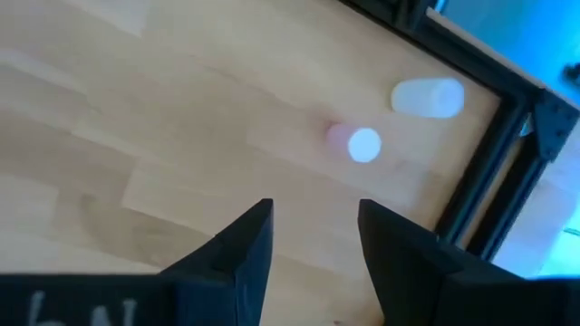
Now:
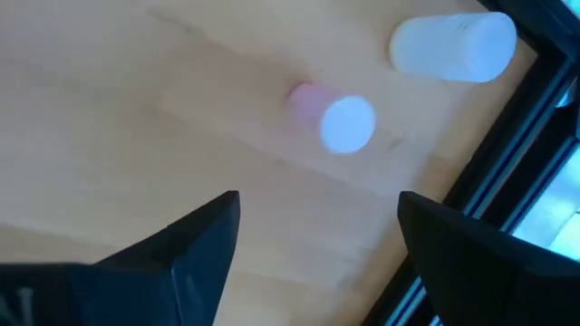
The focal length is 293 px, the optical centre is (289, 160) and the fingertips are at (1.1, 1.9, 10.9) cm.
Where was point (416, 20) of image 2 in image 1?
[407, 82]
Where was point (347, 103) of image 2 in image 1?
[362, 133]
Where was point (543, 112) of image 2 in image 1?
[509, 140]
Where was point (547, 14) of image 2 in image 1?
[498, 73]
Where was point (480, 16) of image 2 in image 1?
[440, 81]
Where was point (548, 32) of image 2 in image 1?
[502, 85]
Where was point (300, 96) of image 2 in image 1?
[332, 131]
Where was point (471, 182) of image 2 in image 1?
[462, 193]
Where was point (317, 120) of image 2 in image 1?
[343, 146]
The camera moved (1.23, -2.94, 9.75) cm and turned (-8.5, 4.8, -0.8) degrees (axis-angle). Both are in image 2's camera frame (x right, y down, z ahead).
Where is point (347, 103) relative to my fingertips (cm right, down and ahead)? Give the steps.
In image 1: (362, 133)
Lens distortion: small
With the camera's turn undone = (362, 133) rotated by (8.5, -4.8, 0.8) degrees = (339, 90)
Parallax in y = 90 - 103 = -13 px
Pixels from centre = 90 - 160 = -70 px
Depth = (focal length · move down - pixels from centre · move ahead) / parallax = (293 · (-2.94) - (-70) · 9.75) / (-13) = (-861.42 - (-682.5)) / (-13) = -178.92 / (-13) = 13.8 cm
Right of the camera = (x - centre x) · depth / focal length = (347 - 289) · 13.8 / 293 = 2.7 cm
Down from the camera = (y - centre y) · depth / focal length = (103 - 160) · 13.8 / 293 = -2.7 cm
From the fingertips = (right, down, depth) - fingertips = (2.7, -2.7, 13.8) - (1.1, 1.9, 10.9) = (1.6, -4.6, 2.9) cm
Between the fingers? no
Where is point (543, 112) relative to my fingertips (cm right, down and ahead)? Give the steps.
In image 1: (509, 140)
Lens distortion: small
With the camera's turn undone = (509, 140) rotated by (8.5, -4.8, 0.8) degrees = (477, 101)
Parallax in x = 477 - 543 = -66 px
Pixels from centre = 477 - 289 = 188 px
Depth = (focal length · move right - pixels from centre · move ahead) / parallax = (293 · 1.23 - 188 · 9.75) / (-66) = (360.39 - 1833) / (-66) = -1472.61 / (-66) = 22.3 cm
Right of the camera ≈ 19.7 cm
Down from the camera ≈ -3.7 cm
From the fingertips = (right, down, depth) - fingertips = (19.7, -3.7, 22.3) - (1.1, 1.9, 10.9) = (18.6, -5.6, 11.4) cm
Between the fingers? no
